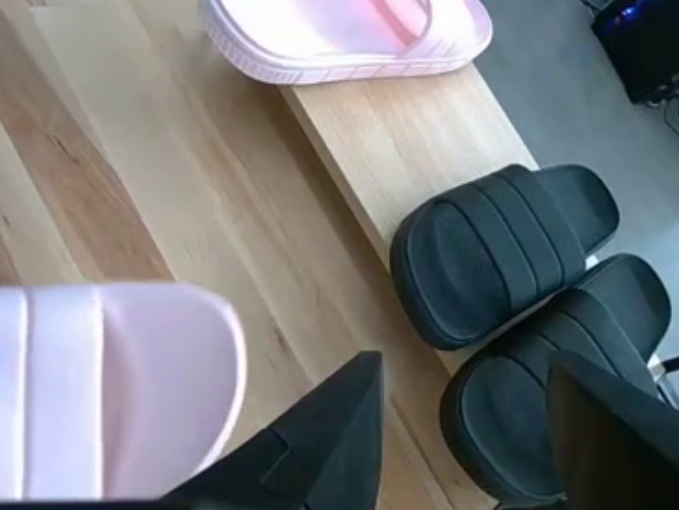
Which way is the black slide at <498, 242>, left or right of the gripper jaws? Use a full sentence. Horizontally, the black slide at <498, 242> is offset from the gripper to the right.
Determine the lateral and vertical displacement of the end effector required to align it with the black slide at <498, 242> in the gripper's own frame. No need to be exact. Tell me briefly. Shift 2 inches to the right and 2 inches down.
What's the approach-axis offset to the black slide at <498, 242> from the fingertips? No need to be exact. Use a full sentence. The black slide at <498, 242> lies ahead of the gripper tips, along the gripper axis, by 10 inches.
